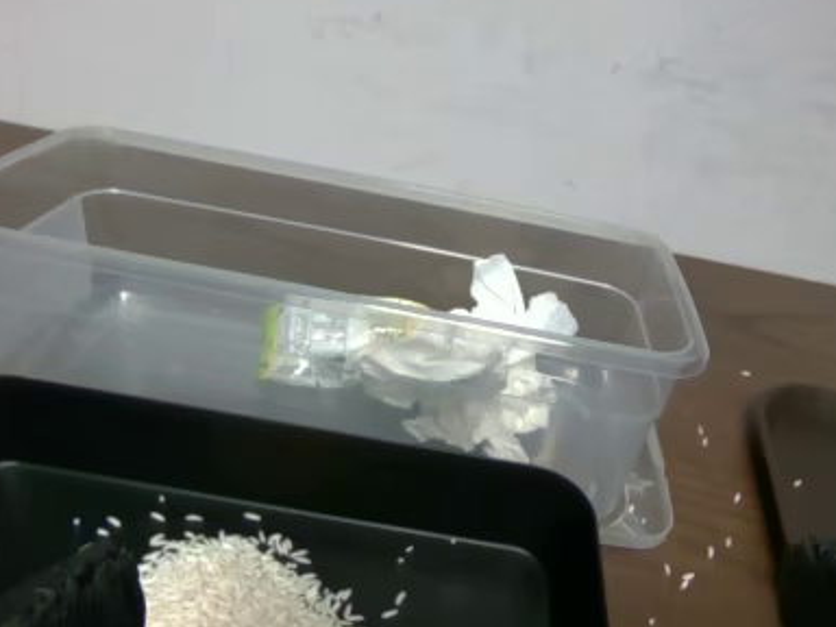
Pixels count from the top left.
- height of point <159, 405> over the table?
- 1.8 inches
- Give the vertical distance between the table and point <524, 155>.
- 2.4 inches
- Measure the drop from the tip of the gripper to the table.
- 6.5 inches
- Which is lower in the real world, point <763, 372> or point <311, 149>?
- point <763, 372>
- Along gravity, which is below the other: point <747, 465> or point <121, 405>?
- point <747, 465>
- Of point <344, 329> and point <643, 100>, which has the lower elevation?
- point <344, 329>
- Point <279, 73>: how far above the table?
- 3.5 inches
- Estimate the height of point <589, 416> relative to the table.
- 2.9 inches
